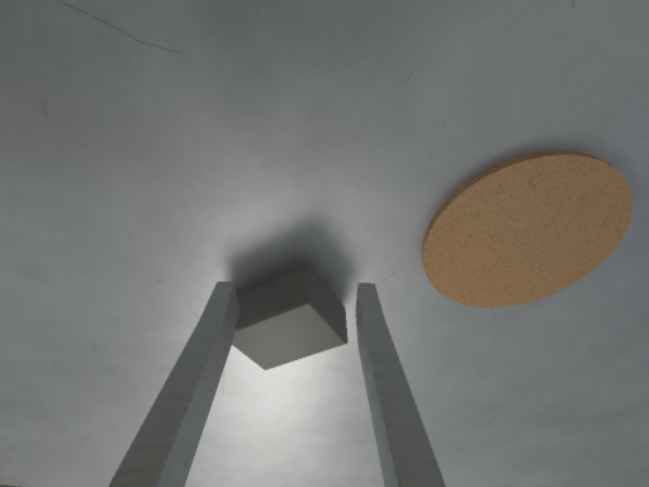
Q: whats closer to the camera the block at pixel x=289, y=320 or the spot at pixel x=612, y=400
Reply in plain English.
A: It looks like the block at pixel x=289, y=320 is nearer.
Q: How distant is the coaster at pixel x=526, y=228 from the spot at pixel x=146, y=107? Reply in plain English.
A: Somewhere around 17 cm.
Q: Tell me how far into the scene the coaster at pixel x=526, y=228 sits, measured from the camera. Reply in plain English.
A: It's 17 cm away.
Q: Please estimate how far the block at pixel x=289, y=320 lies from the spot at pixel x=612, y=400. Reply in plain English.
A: That's roughly 30 cm.
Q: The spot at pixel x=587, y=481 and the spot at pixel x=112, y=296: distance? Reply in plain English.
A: They're about 56 cm apart.
